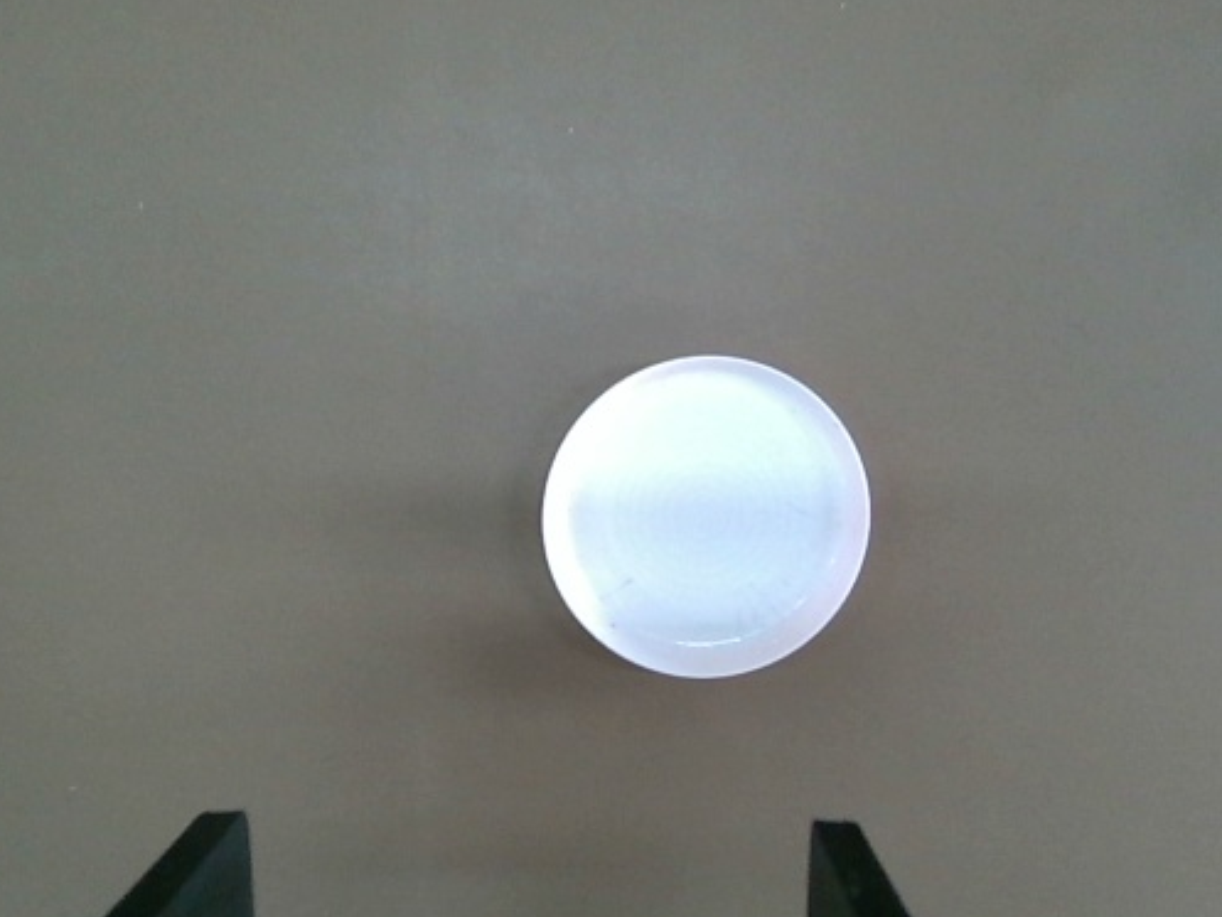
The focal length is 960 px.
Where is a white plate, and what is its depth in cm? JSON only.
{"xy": [706, 490], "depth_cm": 55.1}
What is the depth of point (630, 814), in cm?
58.5
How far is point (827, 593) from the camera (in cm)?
55.2
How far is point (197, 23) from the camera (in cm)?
51.0
